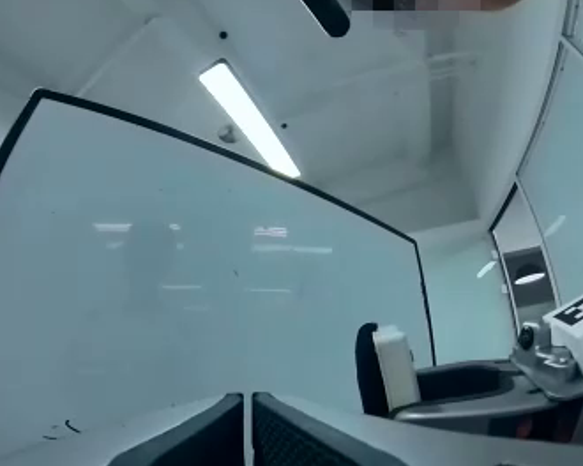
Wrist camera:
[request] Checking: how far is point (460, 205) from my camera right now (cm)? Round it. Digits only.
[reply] 276
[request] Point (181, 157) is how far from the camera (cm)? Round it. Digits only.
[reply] 46
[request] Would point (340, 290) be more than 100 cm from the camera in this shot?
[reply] No.
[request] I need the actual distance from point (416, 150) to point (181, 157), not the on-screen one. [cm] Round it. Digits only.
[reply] 296
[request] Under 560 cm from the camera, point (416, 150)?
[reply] Yes.
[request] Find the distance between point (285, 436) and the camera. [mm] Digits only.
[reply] 76
